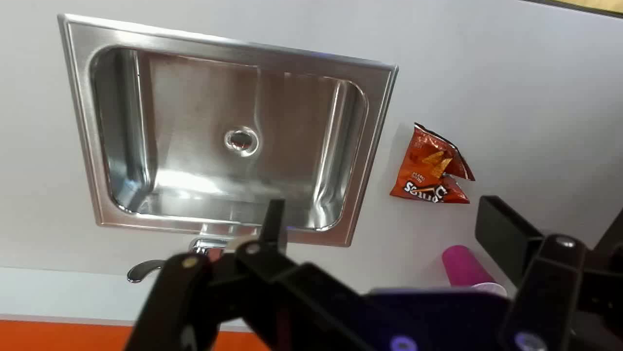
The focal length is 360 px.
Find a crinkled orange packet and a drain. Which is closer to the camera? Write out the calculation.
Crinkled orange packet: at (433, 162), depth: about 62.4 cm
Drain: at (241, 137), depth: about 69.5 cm
Comparison: 62.4 < 69.5
Closer: crinkled orange packet
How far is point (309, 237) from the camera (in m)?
0.720
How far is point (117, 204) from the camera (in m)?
0.633
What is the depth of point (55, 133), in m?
0.575
